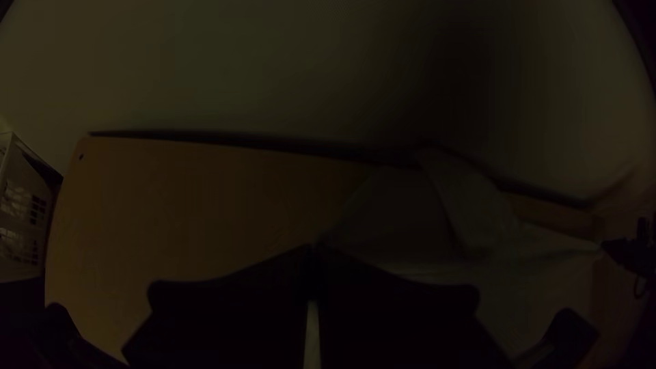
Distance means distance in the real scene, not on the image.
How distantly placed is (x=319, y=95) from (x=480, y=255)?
18.5cm

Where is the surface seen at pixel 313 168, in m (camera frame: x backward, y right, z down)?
(-0.214, 0.000, -0.017)

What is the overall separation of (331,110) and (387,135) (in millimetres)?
59

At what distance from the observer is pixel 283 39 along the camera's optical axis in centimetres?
12.8

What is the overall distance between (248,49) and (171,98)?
0.305ft

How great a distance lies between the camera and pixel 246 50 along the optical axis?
135 millimetres

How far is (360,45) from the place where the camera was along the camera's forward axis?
0.422ft

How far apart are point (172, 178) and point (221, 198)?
0.186ft

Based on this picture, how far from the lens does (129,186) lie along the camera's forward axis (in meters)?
0.187

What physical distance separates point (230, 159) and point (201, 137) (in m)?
0.049

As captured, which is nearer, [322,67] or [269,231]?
[322,67]

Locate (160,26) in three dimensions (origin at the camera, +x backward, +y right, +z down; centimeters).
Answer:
(-10.6, -10.4, -11.0)

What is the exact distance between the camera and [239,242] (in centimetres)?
18.1

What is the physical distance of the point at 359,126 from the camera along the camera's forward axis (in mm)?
201

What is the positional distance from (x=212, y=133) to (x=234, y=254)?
0.403ft

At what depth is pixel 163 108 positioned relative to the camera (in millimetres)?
185

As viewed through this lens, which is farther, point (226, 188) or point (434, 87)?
point (226, 188)

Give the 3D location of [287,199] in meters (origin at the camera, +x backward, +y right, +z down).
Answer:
(-0.200, -0.022, 0.010)

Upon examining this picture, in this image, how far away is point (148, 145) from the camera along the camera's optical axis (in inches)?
8.16

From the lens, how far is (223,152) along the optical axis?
0.697 ft

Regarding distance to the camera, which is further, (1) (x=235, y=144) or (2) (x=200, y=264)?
(1) (x=235, y=144)
